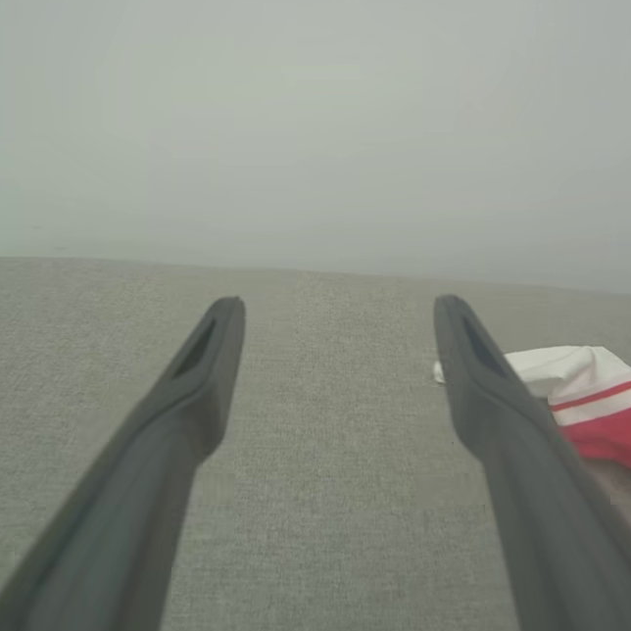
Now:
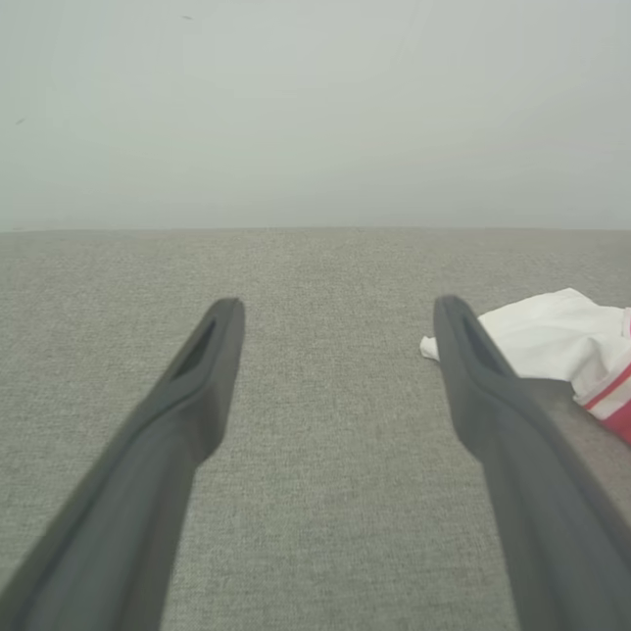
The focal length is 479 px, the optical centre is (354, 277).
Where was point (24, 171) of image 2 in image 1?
[68, 195]
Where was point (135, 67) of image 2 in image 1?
[188, 101]
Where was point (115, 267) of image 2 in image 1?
[152, 306]
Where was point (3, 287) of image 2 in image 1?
[39, 318]
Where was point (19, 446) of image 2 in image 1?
[42, 503]
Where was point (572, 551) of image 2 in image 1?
on the gripper
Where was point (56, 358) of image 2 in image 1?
[87, 403]
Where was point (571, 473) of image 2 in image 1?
on the gripper
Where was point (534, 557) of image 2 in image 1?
on the gripper
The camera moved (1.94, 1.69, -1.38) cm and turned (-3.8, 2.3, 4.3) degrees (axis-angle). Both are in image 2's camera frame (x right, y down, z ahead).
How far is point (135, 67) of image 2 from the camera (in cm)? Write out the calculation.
Same point in image 1: (188, 101)
Lens distortion: small
Without the rotation = (188, 101) rotated by (3.8, -2.3, -4.3) degrees = (147, 75)
Shift in x = 147 - 135 = 12 px
Pixels from centre = 147 - 354 = -207 px
Depth = (focal length * move right - pixels from centre * move ahead) / shift = (479 * 1.94 - (-207) * (-1.38)) / 12 = (929.26 - 285.66) / 12 = 643.6 / 12 = 53.6 cm
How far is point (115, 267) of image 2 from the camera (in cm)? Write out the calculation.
Same point in image 1: (152, 306)
Lens distortion: small
Without the rotation = (152, 306) rotated by (3.8, -2.3, -4.3) degrees = (131, 290)
Shift in y = 290 - 267 = 23 px
Pixels from centre = 290 - 277 = 13 px
Depth = (focal length * move down - pixels from centre * move ahead) / shift = (479 * 1.69 - 13 * (-1.38)) / 23 = (809.51 - (-17.94)) / 23 = 827.45 / 23 = 36.0 cm
